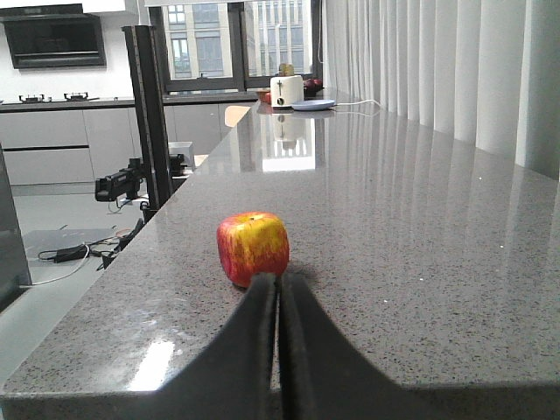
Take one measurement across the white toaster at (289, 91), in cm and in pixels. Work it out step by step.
Physical size ≈ 17.0 cm
Edges: (270, 93), (303, 90)
Size in the image = √((303 - 270)² + (93 - 90)²) = 33 px
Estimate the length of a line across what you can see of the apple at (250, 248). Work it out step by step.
Physical size ≈ 6.6 cm
Edges: (220, 255), (287, 240)
Size in the image = √((287 - 220)² + (255 - 240)²) = 69 px
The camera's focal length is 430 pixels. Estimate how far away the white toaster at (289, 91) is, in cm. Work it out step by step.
Distance from the camera = focal length · physical size / size in the image = 430 · 17.0 / 33 = 221.5 cm
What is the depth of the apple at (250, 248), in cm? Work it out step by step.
Distance from the camera = focal length · physical size / size in the image = 430 · 6.6 / 69 = 41.1 cm
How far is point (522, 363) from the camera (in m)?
0.30
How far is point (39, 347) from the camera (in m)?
0.34
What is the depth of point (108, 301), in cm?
41.0
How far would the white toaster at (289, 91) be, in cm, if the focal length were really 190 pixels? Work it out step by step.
Distance from the camera = focal length · physical size / size in the image = 190 · 17.0 / 33 = 97.9 cm
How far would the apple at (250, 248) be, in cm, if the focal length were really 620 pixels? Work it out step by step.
Distance from the camera = focal length · physical size / size in the image = 620 · 6.6 / 69 = 59.3 cm
